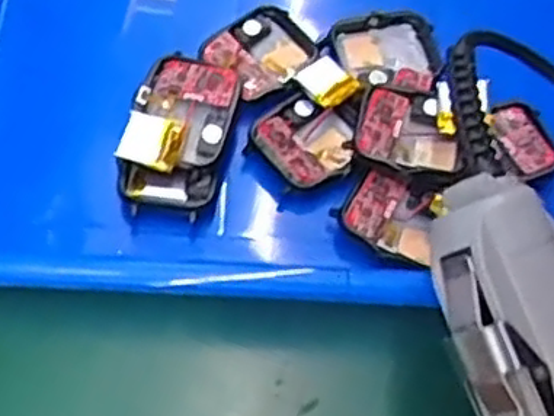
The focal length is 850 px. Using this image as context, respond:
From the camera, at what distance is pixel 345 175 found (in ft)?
1.07

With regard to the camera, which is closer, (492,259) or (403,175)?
(492,259)

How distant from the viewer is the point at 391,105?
335mm

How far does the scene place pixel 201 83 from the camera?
0.33 metres

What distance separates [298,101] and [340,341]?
98 mm

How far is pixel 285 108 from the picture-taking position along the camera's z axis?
1.122 ft

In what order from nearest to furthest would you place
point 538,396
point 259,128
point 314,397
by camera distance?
point 538,396, point 314,397, point 259,128

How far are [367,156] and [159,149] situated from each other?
79 mm

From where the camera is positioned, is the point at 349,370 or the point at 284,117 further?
the point at 284,117

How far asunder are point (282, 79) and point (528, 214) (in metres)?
0.14

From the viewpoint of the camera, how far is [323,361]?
1.000 feet

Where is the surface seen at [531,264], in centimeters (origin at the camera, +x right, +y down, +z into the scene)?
(6.7, 1.5, 23.0)

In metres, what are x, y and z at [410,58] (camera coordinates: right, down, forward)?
(0.057, -0.064, 0.369)

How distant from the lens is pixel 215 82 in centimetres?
32.5

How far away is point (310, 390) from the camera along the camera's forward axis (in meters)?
0.30

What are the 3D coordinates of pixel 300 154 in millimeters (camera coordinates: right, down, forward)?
(9, -20, 329)

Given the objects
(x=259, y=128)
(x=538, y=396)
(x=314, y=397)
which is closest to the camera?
(x=538, y=396)

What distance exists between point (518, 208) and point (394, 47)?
15.2cm

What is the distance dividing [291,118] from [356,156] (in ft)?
0.11

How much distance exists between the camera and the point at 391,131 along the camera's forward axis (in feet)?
1.08

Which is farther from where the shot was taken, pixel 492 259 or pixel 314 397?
pixel 314 397

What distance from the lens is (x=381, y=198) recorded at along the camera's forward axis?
32.5 centimetres

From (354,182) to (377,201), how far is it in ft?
0.04
